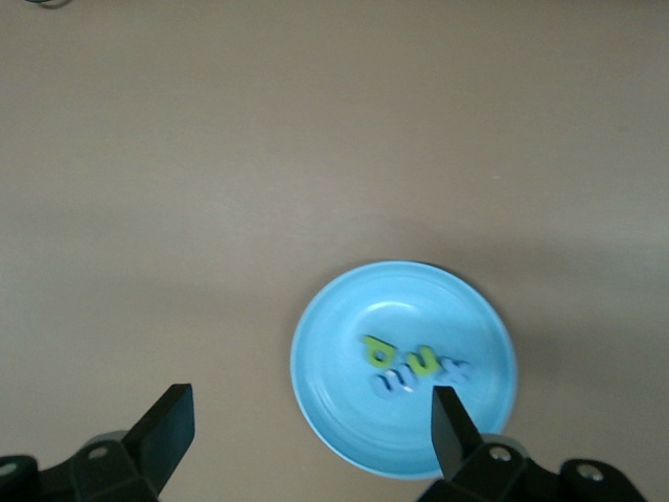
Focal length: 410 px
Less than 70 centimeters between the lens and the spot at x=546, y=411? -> Yes
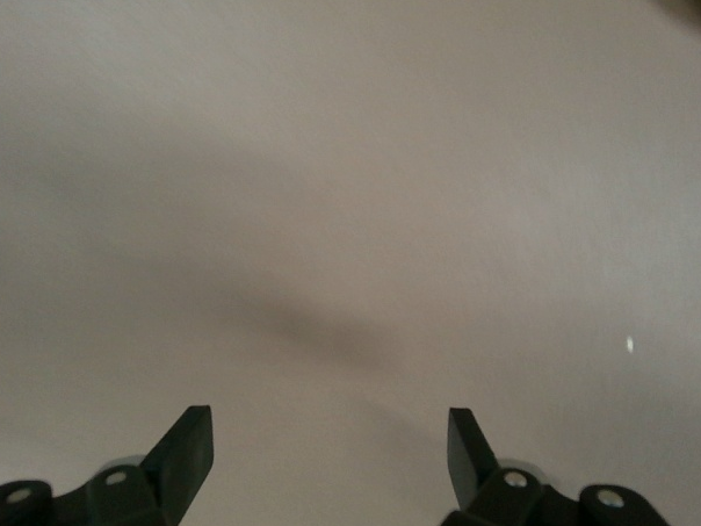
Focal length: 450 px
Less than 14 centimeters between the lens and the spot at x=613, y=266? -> No
